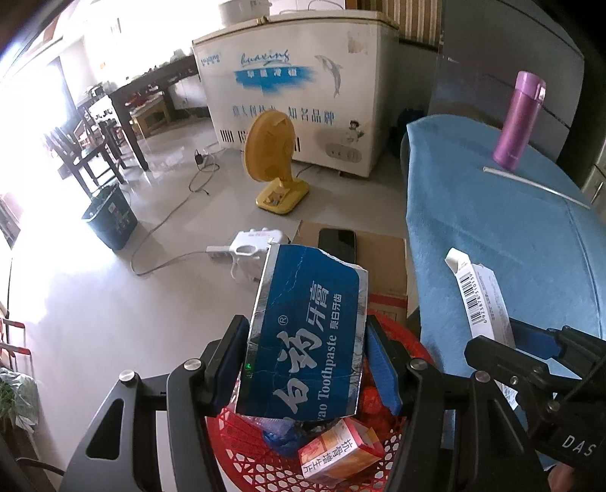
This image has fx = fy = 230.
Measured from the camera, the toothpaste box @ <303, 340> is 3.9 in away.
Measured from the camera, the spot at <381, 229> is 39.0 in away.
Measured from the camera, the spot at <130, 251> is 41.2 in away.
